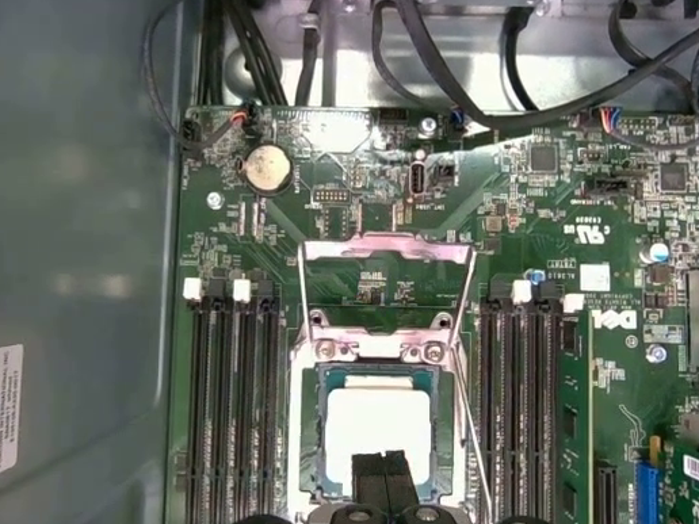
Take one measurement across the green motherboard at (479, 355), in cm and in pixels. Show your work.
Real span ≈ 16.2 cm
Endpoints: (474, 519), (487, 145)
Apparent span = √((487 - 474)² + (519 - 145)²) = 374 px
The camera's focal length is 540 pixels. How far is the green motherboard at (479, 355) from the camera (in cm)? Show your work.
Distance = focal length · real span / apparent span = 540 · 16.2 / 374 = 23.4 cm
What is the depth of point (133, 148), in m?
0.199
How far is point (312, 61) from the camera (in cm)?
26.0
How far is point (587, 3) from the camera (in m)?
0.260
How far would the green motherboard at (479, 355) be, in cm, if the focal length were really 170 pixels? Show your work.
Distance = focal length · real span / apparent span = 170 · 16.2 / 374 = 7.4 cm
